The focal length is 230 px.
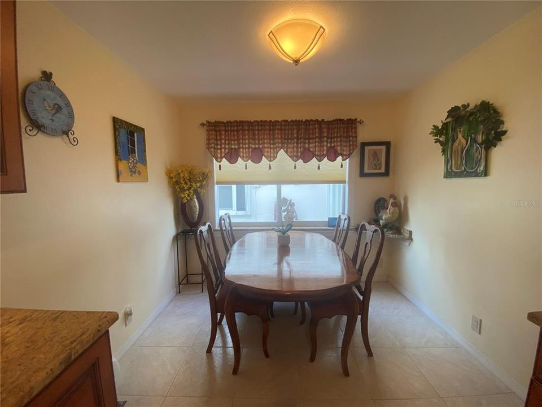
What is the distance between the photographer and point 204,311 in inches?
99.5

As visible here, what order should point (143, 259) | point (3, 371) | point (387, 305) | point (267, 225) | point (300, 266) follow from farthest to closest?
1. point (267, 225)
2. point (387, 305)
3. point (143, 259)
4. point (300, 266)
5. point (3, 371)

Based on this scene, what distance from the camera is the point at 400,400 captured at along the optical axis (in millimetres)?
1481

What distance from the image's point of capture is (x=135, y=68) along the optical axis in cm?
206

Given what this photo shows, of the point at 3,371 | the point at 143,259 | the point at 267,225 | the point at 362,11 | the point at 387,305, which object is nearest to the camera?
the point at 3,371

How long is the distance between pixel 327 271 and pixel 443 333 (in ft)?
4.65

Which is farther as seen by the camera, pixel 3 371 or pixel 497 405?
pixel 497 405

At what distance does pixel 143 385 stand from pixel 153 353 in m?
0.32

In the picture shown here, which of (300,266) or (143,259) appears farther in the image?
(143,259)

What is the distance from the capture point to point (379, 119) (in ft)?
10.0

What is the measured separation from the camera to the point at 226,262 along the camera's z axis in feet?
6.44

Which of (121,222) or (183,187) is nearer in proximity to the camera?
(121,222)

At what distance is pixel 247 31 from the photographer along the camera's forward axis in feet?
5.10

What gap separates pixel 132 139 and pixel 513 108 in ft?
9.46

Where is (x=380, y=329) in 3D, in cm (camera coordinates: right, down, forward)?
(105, 120, 220)

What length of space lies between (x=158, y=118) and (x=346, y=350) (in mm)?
2832

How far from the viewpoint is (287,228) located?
241 centimetres

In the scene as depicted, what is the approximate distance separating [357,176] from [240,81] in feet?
6.26

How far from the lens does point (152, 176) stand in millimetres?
2398

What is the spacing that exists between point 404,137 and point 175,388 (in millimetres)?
3358

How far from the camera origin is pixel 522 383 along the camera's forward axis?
149 cm

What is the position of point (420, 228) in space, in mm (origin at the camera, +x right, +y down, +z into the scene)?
(1649, 276, 2537)

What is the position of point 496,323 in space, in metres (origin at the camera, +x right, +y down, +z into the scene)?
(1.62, 0.86, 1.66)
